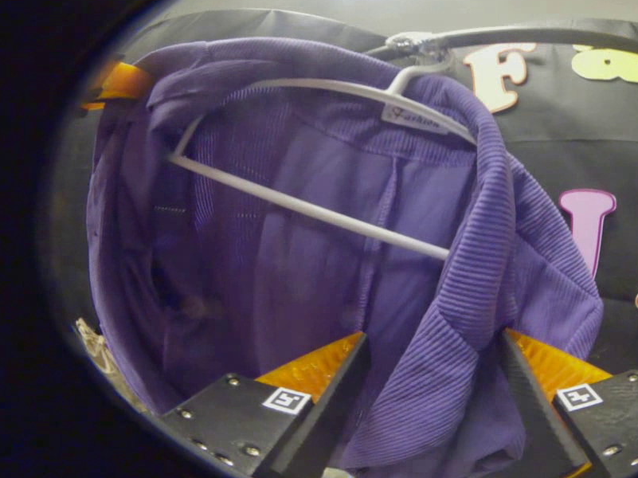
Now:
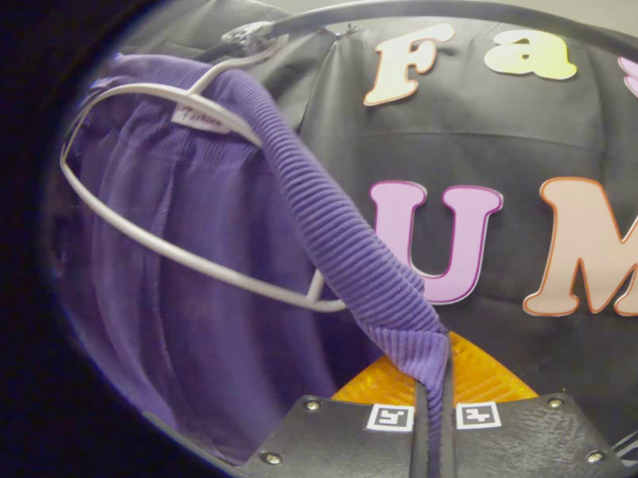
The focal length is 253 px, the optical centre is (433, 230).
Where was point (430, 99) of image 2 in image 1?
[532, 108]
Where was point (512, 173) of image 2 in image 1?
[620, 175]
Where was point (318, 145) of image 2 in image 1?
hidden
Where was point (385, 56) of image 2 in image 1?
[476, 69]
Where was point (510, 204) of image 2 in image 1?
[622, 204]
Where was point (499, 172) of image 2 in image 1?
[609, 175]
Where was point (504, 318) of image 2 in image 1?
[616, 315]
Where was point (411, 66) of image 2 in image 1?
[505, 77]
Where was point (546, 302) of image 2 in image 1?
out of view
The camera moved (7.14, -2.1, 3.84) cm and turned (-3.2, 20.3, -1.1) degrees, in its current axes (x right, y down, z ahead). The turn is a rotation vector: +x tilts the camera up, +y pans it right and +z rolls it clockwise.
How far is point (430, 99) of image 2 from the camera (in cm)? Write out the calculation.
In image 1: (532, 108)
Lens distortion: too large to triangulate
Estimated depth ~ 55.3 cm
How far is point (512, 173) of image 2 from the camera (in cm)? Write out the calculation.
In image 1: (620, 175)
Lens distortion: too large to triangulate
Estimated depth ~ 46.0 cm
